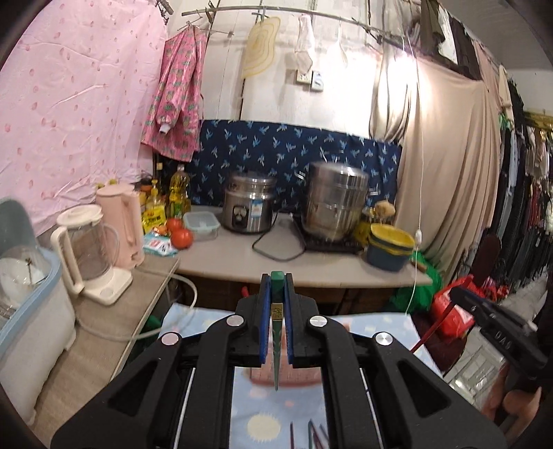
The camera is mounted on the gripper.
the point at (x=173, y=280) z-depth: 778 mm
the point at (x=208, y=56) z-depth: 943 mm
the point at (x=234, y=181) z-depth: 894 mm
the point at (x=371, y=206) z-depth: 1138 mm
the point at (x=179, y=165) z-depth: 894 mm
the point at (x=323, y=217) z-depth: 858 mm
